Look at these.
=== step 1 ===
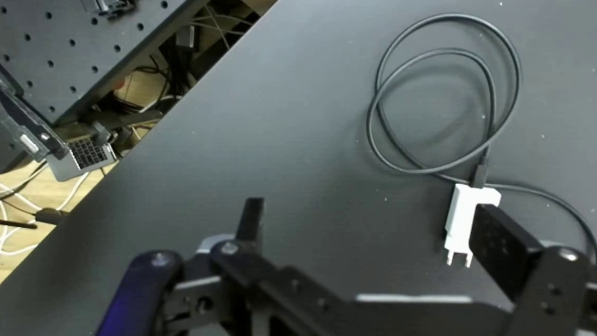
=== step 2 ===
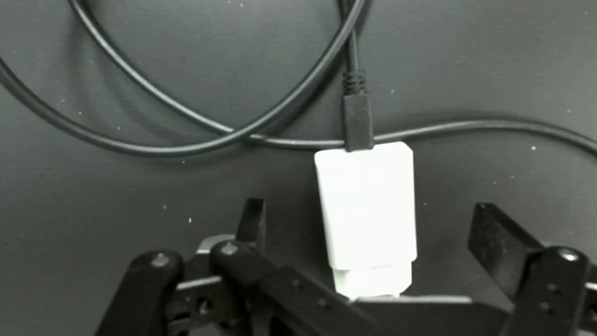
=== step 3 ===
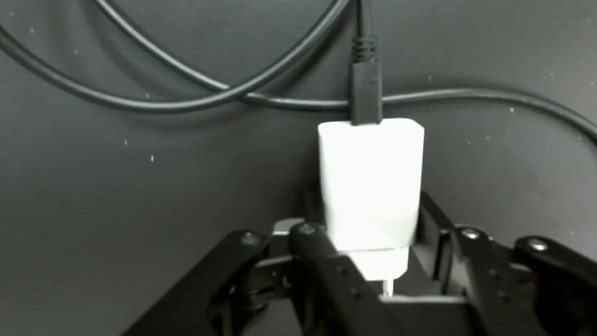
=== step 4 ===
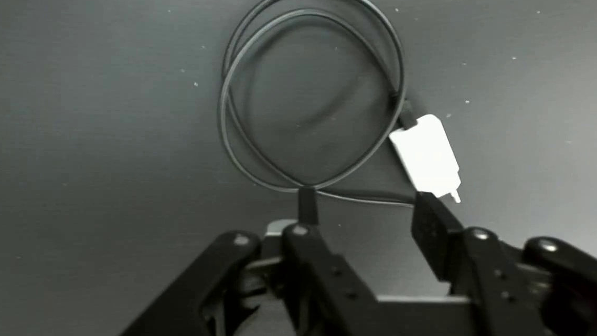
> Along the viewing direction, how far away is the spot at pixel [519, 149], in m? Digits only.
0.334
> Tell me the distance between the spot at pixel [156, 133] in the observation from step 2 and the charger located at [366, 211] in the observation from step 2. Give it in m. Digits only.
0.099
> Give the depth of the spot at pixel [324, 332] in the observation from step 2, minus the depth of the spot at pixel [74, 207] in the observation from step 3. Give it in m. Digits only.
-0.105
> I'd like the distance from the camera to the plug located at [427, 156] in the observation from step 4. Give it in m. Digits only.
0.318
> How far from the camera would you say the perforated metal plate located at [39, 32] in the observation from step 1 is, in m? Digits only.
0.364
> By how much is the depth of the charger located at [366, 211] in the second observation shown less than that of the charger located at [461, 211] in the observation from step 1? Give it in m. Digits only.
0.212
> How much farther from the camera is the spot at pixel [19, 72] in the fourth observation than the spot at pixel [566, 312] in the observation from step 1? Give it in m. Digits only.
0.199
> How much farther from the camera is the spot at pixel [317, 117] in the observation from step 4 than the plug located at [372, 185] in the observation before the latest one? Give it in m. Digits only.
0.165
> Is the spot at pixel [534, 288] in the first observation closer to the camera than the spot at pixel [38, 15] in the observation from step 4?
yes
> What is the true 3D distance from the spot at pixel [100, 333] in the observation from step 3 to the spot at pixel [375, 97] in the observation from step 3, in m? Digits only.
0.189
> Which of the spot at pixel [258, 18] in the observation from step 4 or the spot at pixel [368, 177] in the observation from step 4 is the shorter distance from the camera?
spot at pixel [258, 18] in the observation from step 4
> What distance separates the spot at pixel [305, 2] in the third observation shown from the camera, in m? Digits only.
0.152
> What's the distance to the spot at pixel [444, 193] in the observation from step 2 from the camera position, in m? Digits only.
0.178
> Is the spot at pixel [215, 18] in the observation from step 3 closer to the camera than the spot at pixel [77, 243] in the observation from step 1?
yes
